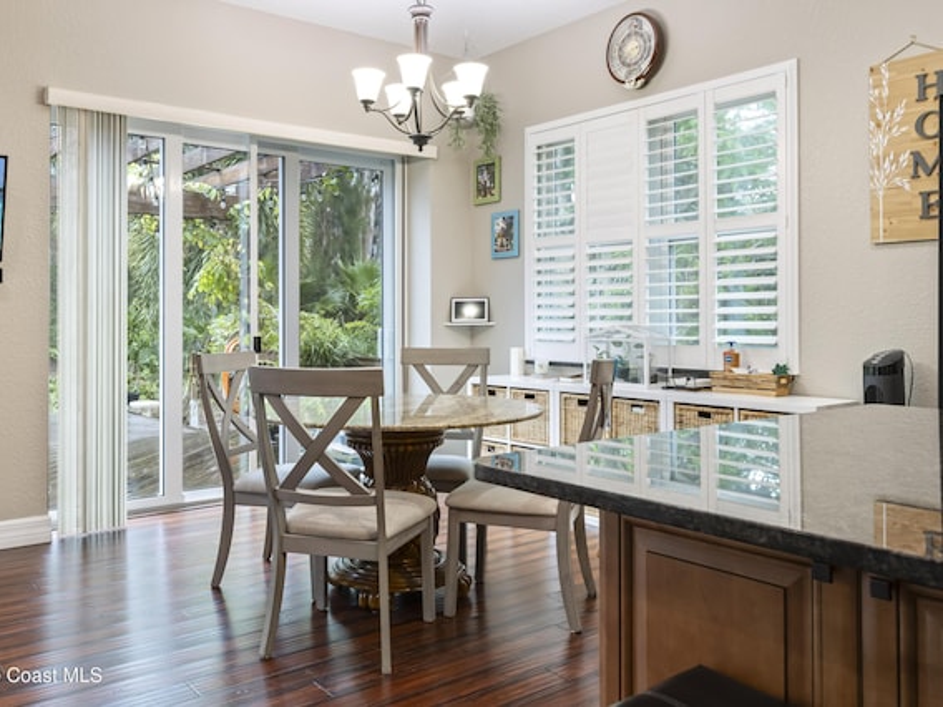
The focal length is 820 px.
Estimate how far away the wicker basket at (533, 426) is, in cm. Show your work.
Endpoints: (529, 389), (529, 444)
Actual size ≈ 33.4 cm
Size in the image = 444 − 389 = 55 px
Depth = focal length × actual size / size in the image = 820 × 33.4 / 55 = 498.0 cm
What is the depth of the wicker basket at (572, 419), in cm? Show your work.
Endpoints: (574, 393), (572, 444)
Actual size ≈ 29.3 cm
Size in the image = √((574 − 572)² + (444 − 393)²) = 51 px
Depth = focal length × actual size / size in the image = 820 × 29.3 / 51 = 471.1 cm
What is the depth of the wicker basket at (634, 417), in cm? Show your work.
Endpoints: (610, 417), (659, 417)
Actual size ≈ 26.2 cm
Size in the image = 659 − 610 = 49 px
Depth = focal length × actual size / size in the image = 820 × 26.2 / 49 = 438.4 cm
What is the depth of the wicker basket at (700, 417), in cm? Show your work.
Endpoints: (673, 416), (734, 416)
Actual size ≈ 30.3 cm
Size in the image = 734 − 673 = 61 px
Depth = focal length × actual size / size in the image = 820 × 30.3 / 61 = 407.3 cm
